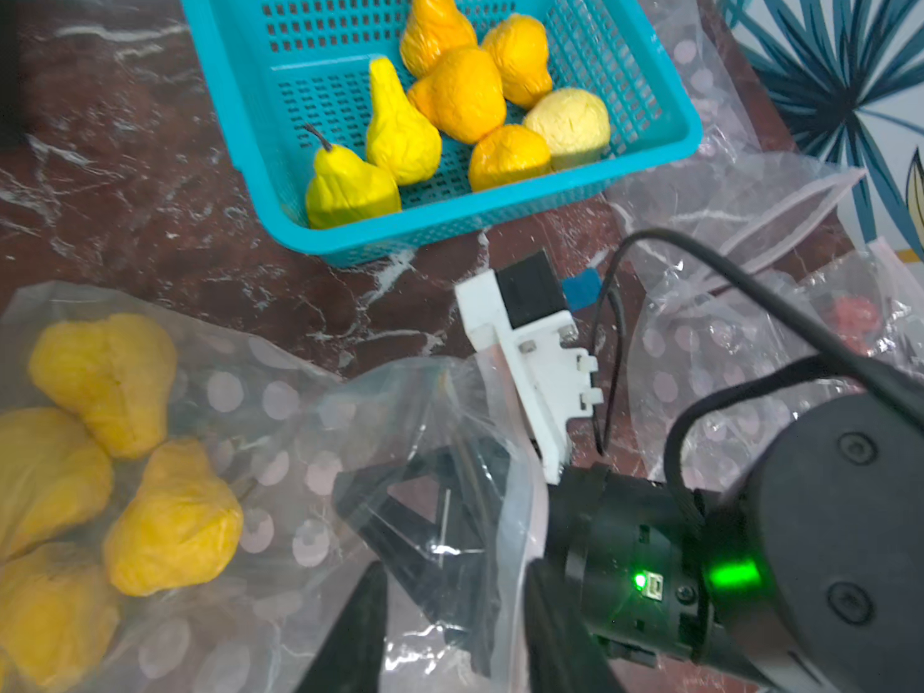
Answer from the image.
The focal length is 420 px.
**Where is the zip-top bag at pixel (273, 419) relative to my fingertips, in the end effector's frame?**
Left by 0.134 m, down by 0.102 m and forward by 0.188 m

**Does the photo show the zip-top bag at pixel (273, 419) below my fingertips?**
Nope

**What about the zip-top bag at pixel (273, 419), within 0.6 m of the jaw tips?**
Yep

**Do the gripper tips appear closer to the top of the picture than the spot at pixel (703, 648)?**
Yep

